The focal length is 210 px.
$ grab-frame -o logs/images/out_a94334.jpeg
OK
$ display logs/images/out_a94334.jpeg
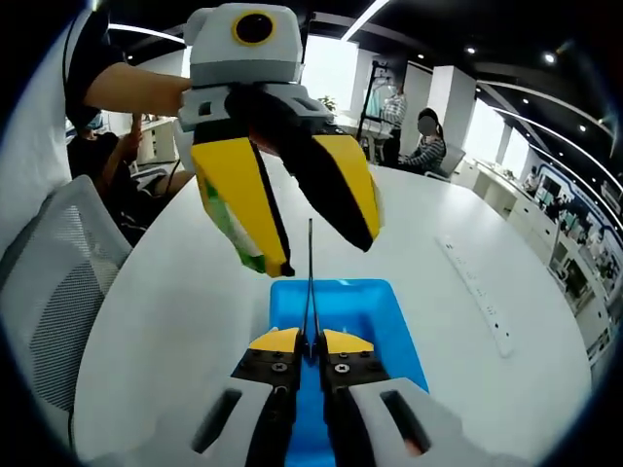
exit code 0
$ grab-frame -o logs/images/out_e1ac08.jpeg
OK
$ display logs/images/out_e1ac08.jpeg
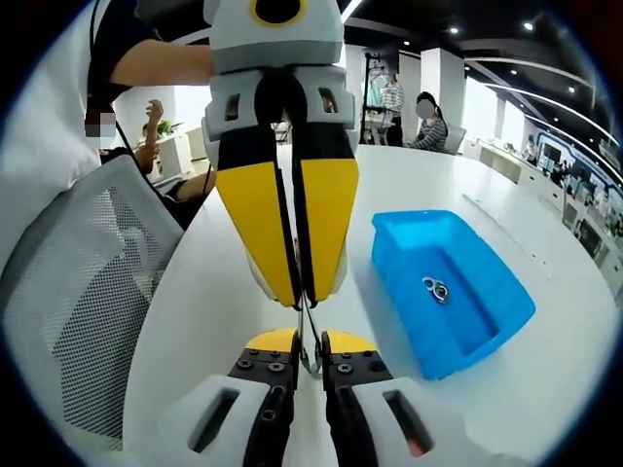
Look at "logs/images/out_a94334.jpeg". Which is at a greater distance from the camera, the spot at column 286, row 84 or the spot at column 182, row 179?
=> the spot at column 182, row 179
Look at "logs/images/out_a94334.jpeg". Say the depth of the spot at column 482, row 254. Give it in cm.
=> roughly 36.5 centimetres
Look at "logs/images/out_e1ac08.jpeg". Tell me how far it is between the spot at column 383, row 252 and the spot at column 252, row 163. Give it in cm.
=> roughly 16.0 centimetres
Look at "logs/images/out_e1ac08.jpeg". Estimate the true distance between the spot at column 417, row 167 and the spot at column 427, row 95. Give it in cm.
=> roughly 165.4 centimetres
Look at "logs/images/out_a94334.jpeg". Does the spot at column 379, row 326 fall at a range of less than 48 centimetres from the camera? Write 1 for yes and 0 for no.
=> 1
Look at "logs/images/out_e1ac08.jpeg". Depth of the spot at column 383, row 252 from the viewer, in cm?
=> roughly 19.1 centimetres
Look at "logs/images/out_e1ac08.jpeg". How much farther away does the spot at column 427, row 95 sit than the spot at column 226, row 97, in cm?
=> roughly 131.6 centimetres
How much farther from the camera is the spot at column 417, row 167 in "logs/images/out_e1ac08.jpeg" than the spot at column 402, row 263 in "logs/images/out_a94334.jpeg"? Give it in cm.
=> 21.3 centimetres
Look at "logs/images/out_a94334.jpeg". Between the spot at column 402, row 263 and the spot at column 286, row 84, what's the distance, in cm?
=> roughly 29.7 centimetres
